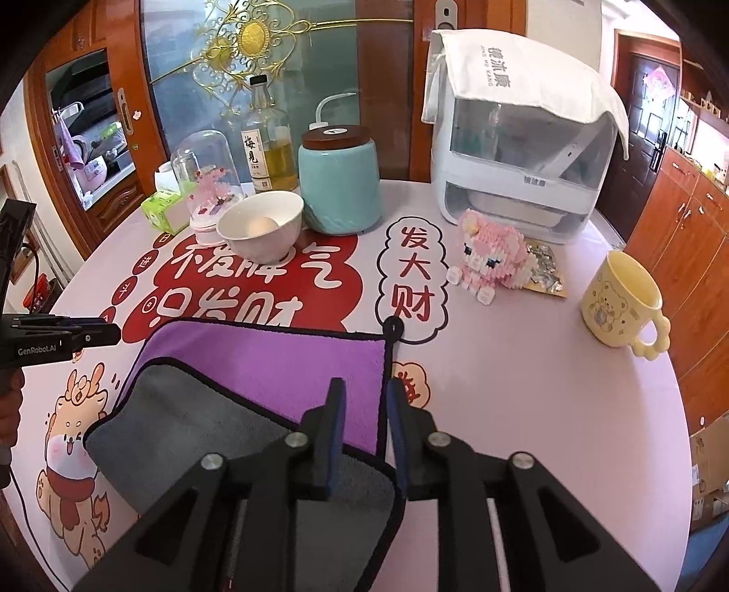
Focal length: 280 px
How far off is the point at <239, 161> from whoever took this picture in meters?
Roughly 0.517 metres.
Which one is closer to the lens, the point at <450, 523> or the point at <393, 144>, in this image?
The point at <450, 523>.
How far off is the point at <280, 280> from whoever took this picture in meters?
Roughly 0.322 metres.
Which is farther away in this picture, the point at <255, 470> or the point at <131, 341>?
The point at <131, 341>.
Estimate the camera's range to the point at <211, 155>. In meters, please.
Roughly 0.311 metres.
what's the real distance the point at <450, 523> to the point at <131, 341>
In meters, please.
Roughly 0.392 metres.
